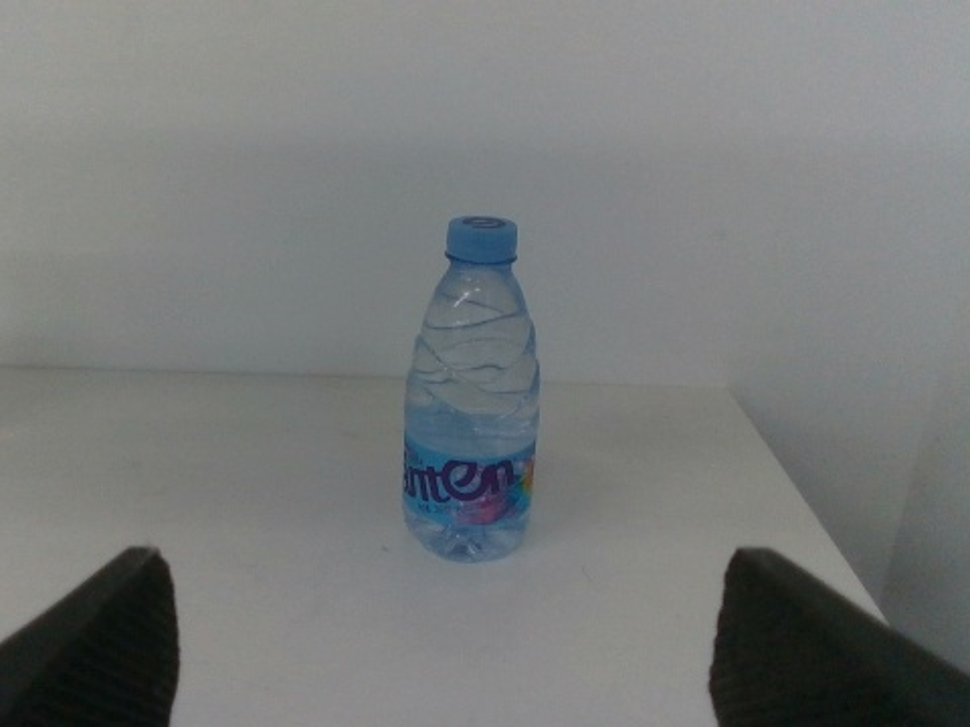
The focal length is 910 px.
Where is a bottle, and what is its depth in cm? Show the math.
Position in the image: (473, 374)
Opposite edges: (467, 560), (477, 217)
Size in the image = sqrt((477 - 467)^2 + (560 - 217)^2) = 343 px
Real size ≈ 16.9 cm
Distance from the camera = focal length * real size / size in the image = 910 * 16.9 / 343 = 44.8 cm
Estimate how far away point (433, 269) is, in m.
0.65
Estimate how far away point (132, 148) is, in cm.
62.1
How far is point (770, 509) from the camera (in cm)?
51.8
